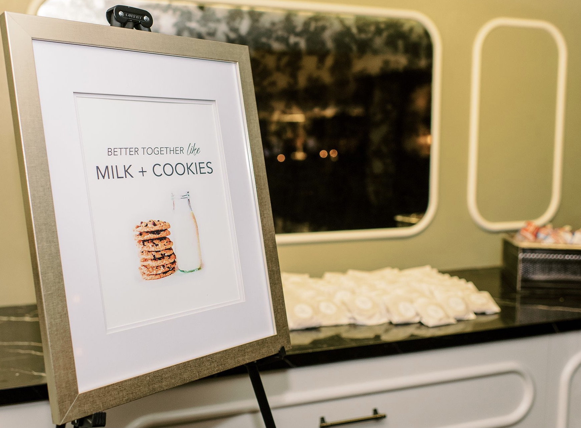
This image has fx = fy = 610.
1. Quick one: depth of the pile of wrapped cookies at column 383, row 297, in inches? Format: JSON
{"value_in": 60.9}
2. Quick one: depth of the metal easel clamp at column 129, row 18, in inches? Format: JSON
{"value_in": 39.4}
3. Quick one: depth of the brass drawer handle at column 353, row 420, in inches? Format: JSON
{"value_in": 53.1}
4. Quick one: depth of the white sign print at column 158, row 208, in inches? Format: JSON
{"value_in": 38.6}
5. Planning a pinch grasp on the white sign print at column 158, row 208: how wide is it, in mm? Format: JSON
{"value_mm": 221}
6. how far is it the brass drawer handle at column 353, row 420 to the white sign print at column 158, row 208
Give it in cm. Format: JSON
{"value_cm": 68.7}
